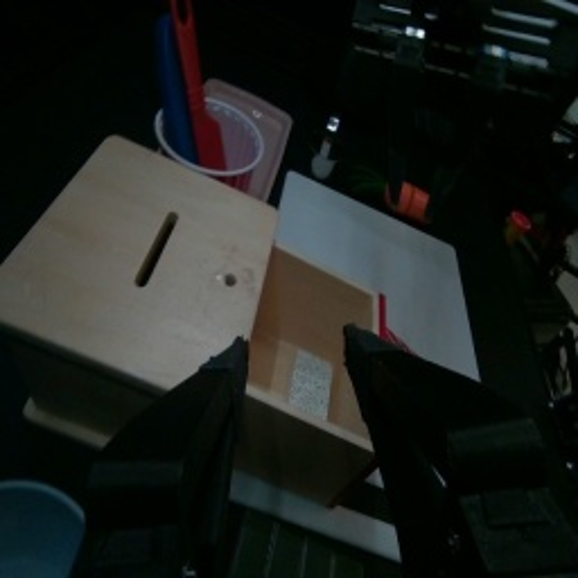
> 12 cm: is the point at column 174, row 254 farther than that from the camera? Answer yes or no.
Yes.
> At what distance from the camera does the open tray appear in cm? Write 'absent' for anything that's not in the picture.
35
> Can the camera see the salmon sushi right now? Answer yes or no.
No.
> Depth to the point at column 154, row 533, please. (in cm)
7
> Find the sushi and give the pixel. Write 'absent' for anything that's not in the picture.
absent
